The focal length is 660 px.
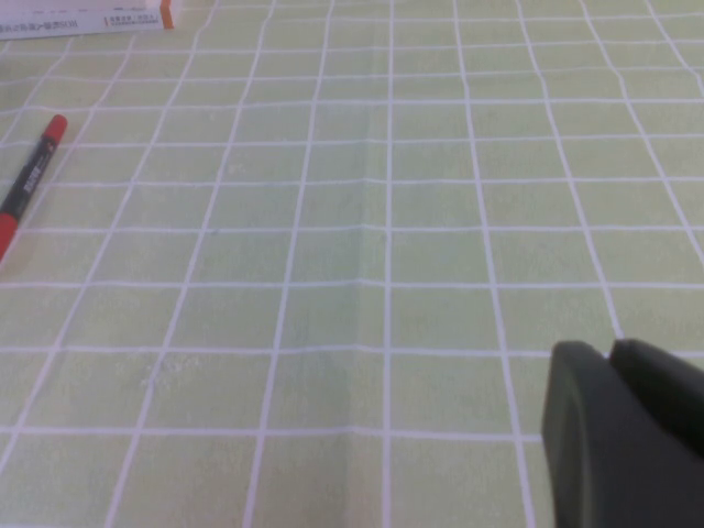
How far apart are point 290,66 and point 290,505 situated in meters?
0.321

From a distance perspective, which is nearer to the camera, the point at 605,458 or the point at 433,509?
the point at 605,458

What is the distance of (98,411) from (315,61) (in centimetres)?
29.6

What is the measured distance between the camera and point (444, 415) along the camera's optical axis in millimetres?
256

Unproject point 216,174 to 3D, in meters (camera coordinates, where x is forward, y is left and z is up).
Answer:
(0.377, 0.072, 0.055)

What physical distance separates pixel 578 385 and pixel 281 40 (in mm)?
439

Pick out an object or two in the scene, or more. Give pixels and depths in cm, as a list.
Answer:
- red pen (28,183): 36.7 cm

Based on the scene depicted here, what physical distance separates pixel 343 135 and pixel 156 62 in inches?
6.67

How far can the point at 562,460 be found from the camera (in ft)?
0.373

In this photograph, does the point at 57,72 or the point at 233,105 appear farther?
the point at 57,72

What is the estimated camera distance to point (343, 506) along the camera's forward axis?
0.758 feet

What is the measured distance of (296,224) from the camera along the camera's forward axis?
0.341m

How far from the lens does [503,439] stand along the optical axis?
9.73 inches

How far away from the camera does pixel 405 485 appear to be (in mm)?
235

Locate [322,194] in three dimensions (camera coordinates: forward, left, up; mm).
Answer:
(358, 11, 42)

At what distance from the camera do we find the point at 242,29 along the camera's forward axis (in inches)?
20.02

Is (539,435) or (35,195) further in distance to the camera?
(35,195)

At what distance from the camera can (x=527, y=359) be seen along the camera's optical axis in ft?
0.898
